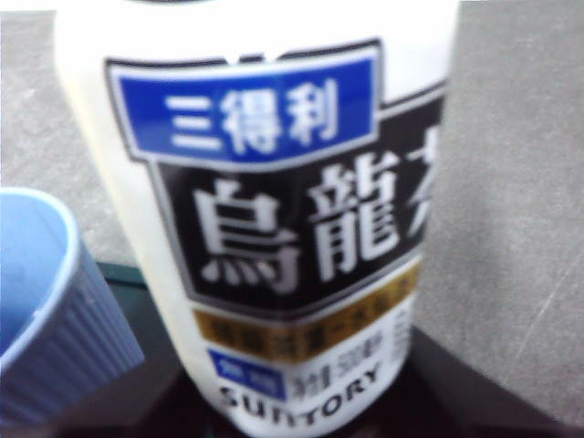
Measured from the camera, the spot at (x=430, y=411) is 0.079 m away.
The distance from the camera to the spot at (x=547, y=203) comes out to 0.249 m.
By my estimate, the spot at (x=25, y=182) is 0.319 m from the camera.
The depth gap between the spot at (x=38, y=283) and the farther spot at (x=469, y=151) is 0.132 m.
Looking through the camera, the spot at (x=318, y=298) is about 0.064 m away.
